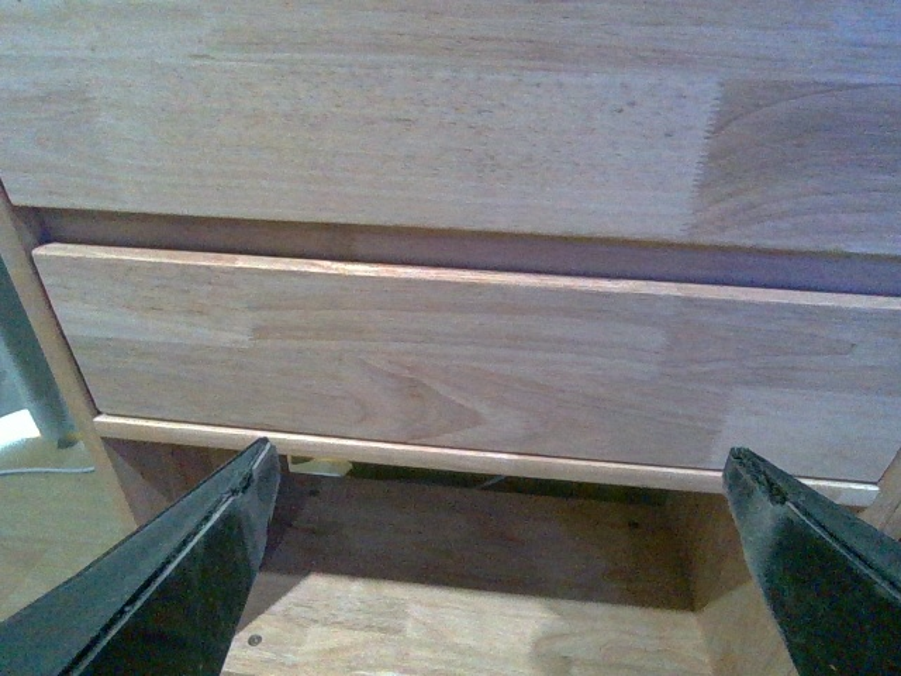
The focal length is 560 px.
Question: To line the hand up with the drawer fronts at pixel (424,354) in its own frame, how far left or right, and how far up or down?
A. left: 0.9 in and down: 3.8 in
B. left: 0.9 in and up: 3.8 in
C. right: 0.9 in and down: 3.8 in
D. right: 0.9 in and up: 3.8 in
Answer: A

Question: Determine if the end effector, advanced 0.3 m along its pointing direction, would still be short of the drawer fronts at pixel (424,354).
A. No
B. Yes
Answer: A

